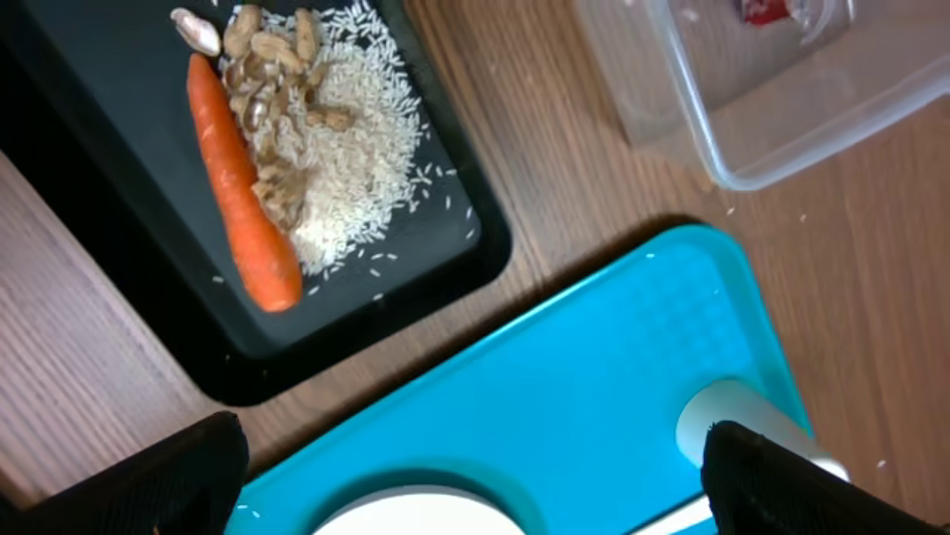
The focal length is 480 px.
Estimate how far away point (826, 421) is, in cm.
39.7
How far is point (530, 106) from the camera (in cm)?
28.3
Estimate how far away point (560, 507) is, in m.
0.371
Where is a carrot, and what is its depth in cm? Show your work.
Pixel: (238, 187)
Endpoints: (190, 61), (284, 309)
Apparent size = sqrt((284 - 190)^2 + (309 - 61)^2) = 265 px
True size: about 13.2 cm
Distance = focal length * true size / apparent size = 480 * 13.2 / 265 = 23.9 cm
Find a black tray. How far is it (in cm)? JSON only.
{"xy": [134, 177], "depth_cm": 25.5}
